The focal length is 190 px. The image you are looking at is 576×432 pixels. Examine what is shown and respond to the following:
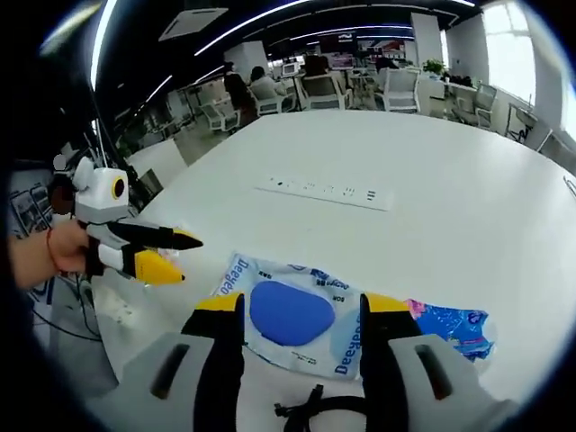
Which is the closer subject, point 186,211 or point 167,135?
point 186,211

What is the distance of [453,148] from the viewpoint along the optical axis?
394mm

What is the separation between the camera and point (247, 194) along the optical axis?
1.380ft

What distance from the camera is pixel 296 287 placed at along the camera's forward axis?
226 millimetres

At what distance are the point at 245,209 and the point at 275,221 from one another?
88mm

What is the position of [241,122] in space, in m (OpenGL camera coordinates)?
(-0.978, 1.493, -2.941)

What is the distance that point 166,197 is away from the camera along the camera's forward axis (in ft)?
1.766

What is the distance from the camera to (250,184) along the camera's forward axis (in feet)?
1.489

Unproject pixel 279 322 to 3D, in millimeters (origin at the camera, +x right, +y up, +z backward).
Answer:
(-22, -130, -190)

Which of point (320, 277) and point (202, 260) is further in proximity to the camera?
point (202, 260)

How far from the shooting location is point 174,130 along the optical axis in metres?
4.154

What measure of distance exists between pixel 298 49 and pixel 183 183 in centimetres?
347.4

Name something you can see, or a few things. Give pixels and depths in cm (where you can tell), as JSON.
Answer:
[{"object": "white power strip", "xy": [324, 191], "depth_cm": 36.8}, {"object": "black cord", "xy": [310, 409]}]

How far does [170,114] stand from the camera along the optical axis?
3902 millimetres

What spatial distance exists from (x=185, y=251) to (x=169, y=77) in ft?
19.034

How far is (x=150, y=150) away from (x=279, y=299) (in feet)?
7.898

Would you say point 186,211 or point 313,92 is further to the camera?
point 313,92

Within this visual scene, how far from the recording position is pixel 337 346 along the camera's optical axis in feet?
0.517
